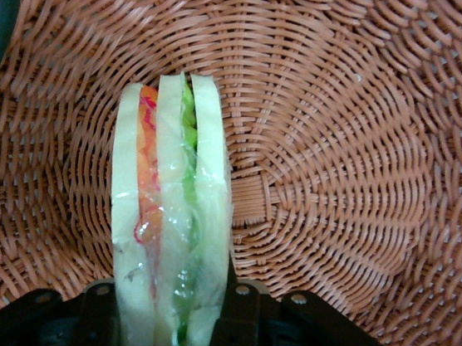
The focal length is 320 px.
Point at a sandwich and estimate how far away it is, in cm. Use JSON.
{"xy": [169, 206], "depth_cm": 12.0}
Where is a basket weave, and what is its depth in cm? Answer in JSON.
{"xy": [331, 165], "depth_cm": 18.2}
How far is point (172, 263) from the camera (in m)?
0.12
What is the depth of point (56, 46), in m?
0.16
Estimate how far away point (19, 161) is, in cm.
17.6
